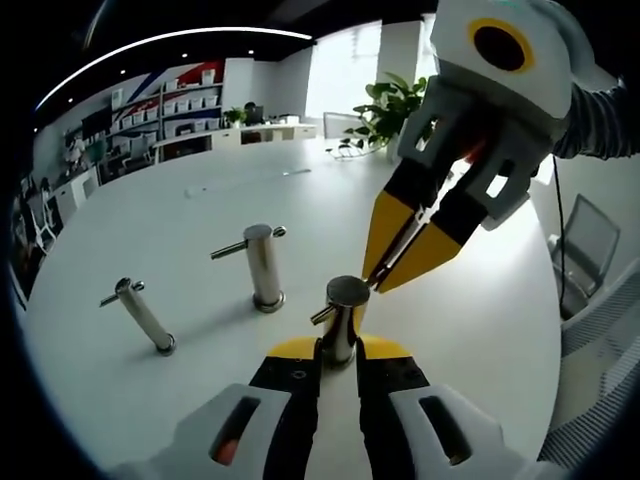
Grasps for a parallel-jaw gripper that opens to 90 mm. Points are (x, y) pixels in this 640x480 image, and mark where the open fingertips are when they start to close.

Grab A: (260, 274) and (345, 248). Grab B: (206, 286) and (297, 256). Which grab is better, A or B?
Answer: B

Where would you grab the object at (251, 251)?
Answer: [[234, 254], [290, 290]]

